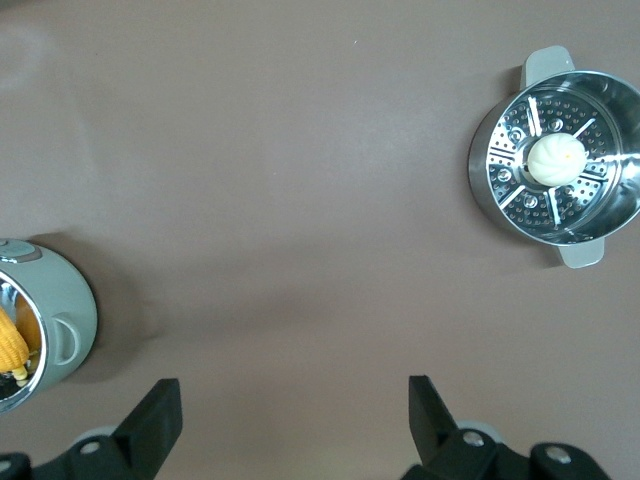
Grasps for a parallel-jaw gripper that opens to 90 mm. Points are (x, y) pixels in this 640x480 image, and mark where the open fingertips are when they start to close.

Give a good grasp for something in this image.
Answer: [[552, 130], [553, 190]]

